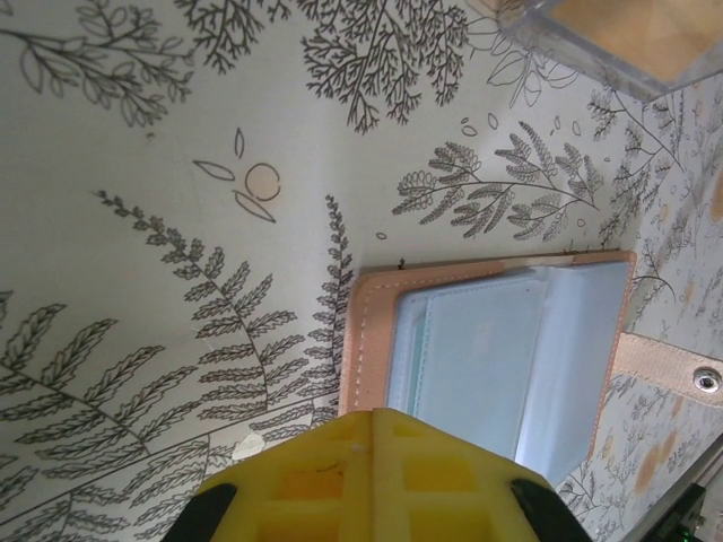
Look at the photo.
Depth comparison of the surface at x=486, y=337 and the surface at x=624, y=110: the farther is the surface at x=624, y=110.
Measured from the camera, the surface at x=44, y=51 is 6.1cm away.
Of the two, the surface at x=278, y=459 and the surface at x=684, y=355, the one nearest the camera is the surface at x=278, y=459.
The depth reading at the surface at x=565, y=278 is 15.2cm.
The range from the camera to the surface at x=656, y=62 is 15.2cm.
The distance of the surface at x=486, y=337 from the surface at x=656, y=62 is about 11.6cm.
